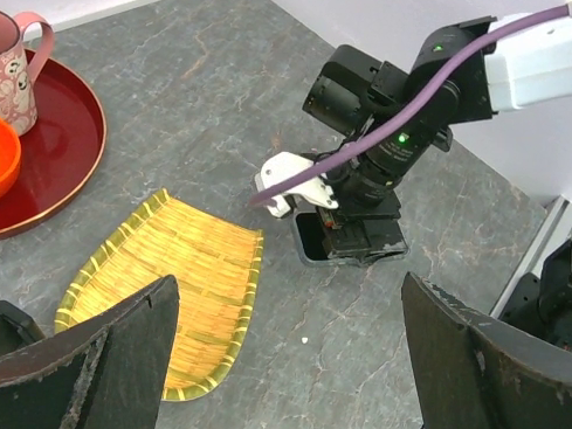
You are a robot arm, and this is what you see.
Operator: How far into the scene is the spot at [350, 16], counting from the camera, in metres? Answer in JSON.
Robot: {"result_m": 0.821}
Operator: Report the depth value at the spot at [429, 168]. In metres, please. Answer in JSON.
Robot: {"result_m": 0.707}
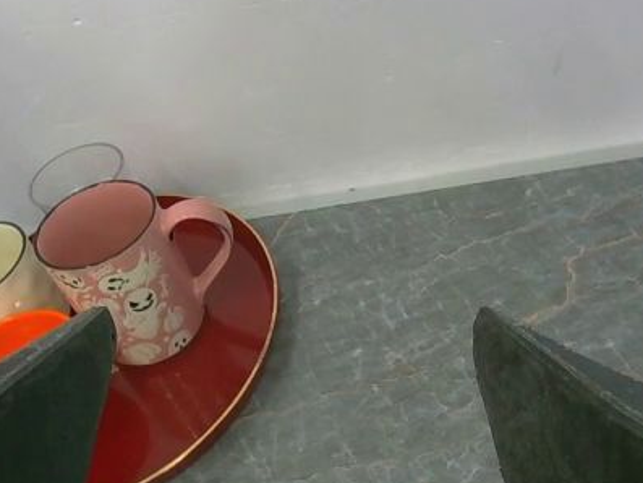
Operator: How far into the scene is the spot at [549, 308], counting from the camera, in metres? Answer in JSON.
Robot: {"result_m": 0.455}
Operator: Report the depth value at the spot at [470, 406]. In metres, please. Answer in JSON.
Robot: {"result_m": 0.414}
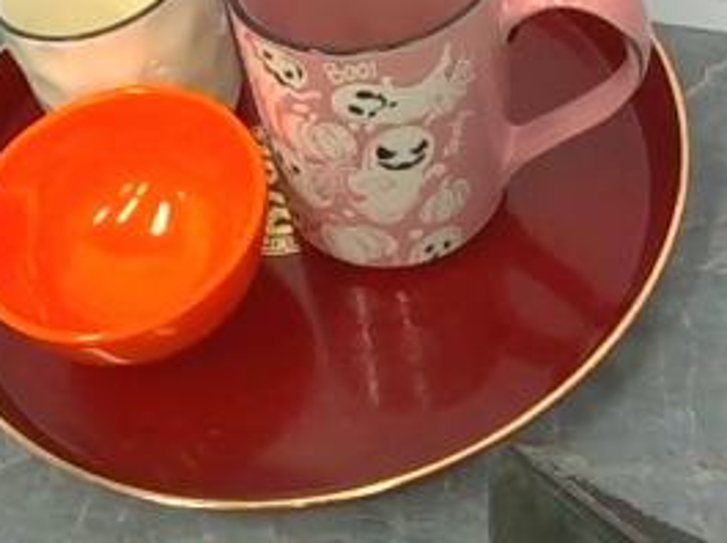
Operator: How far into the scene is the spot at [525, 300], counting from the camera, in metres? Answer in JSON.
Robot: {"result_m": 0.396}
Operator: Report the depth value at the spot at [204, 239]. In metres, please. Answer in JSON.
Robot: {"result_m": 0.391}
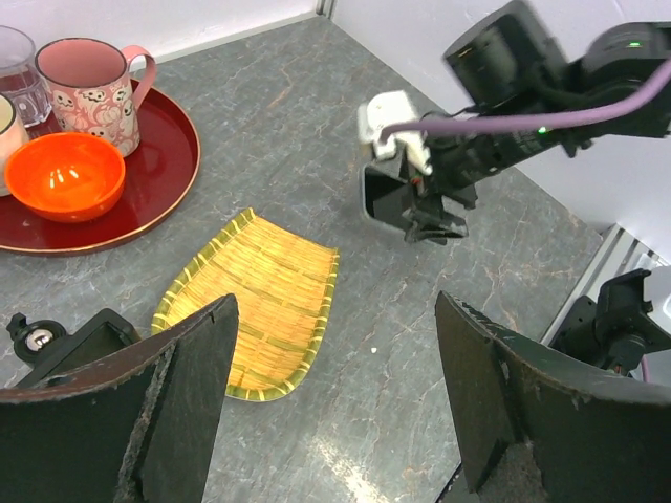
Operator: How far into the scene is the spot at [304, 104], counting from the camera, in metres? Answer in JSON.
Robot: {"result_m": 0.683}
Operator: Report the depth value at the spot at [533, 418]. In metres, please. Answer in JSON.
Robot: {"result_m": 0.075}
